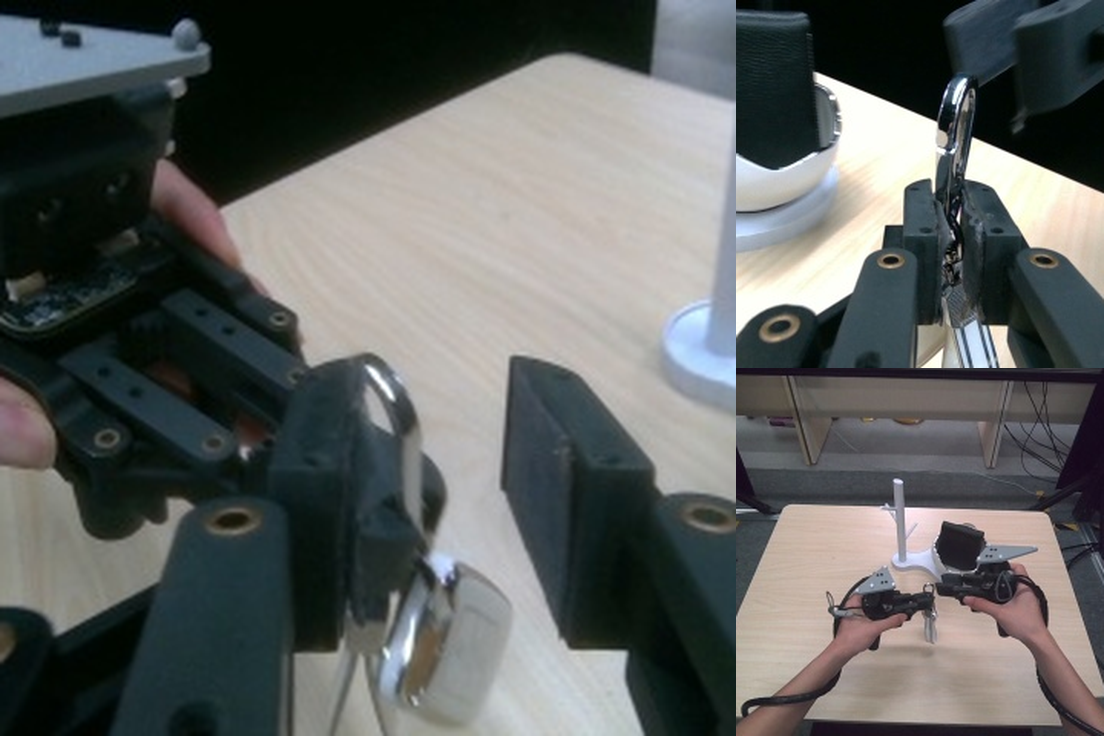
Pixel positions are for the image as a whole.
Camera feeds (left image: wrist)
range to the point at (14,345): 16.7 cm
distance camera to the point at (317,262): 45.6 cm
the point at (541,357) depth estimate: 34.7 cm
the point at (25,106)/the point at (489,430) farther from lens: the point at (489,430)
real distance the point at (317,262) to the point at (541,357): 17.9 cm
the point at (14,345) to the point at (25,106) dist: 5.9 cm
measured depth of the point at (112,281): 18.2 cm
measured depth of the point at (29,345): 16.8 cm
